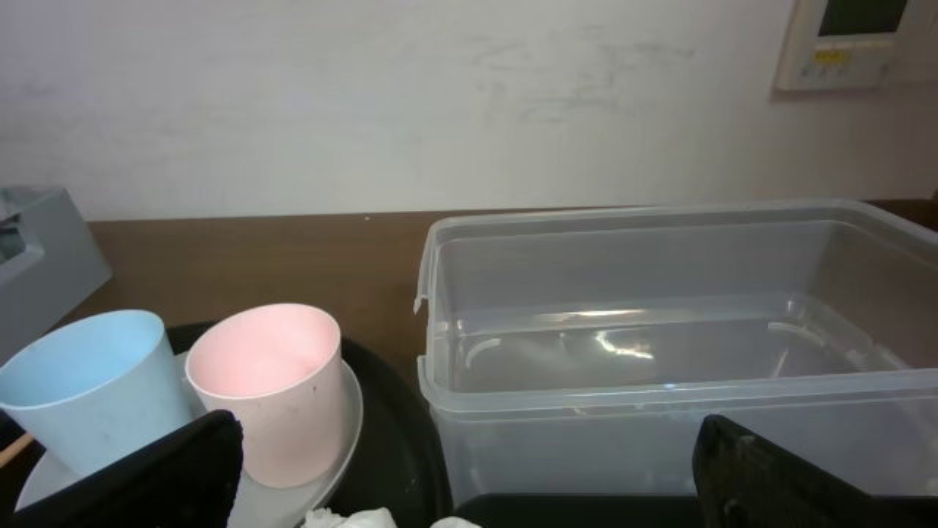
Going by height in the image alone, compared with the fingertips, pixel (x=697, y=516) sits lower.
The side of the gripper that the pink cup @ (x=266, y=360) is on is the left.
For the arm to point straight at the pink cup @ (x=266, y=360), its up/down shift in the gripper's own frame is 0.10m down.
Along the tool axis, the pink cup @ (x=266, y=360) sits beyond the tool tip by 0.16m.
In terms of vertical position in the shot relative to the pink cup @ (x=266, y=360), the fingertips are further down.
